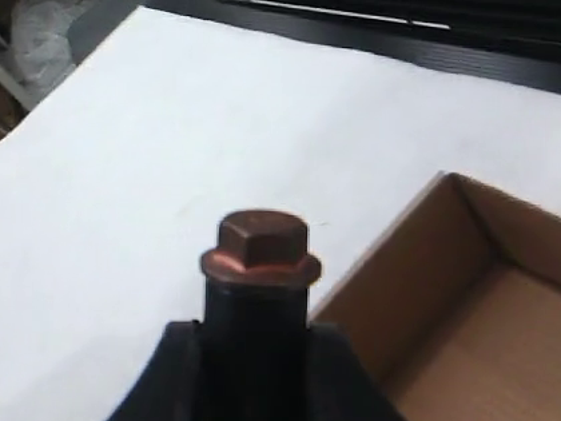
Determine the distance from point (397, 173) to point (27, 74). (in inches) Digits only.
79.3
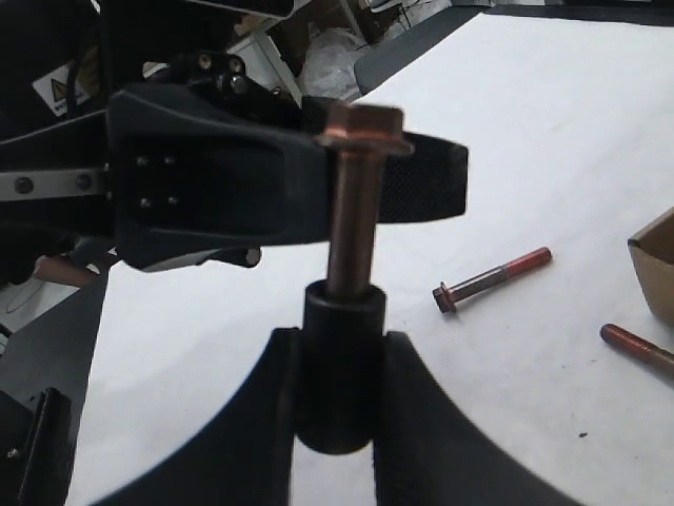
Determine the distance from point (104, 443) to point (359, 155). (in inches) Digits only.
15.9
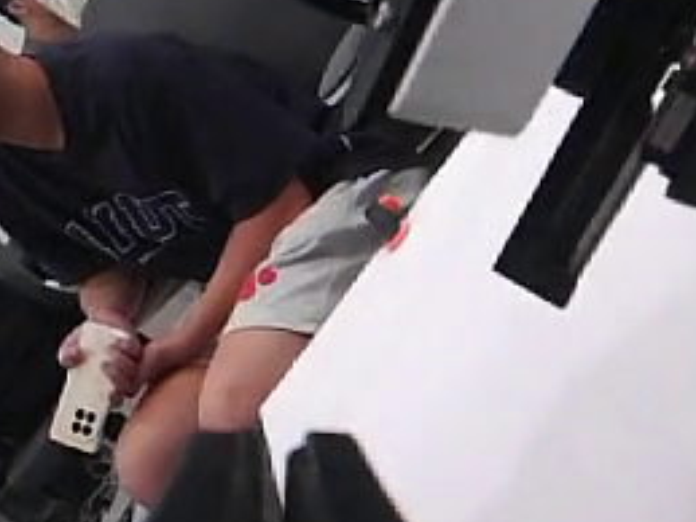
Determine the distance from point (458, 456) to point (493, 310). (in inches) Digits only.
3.3
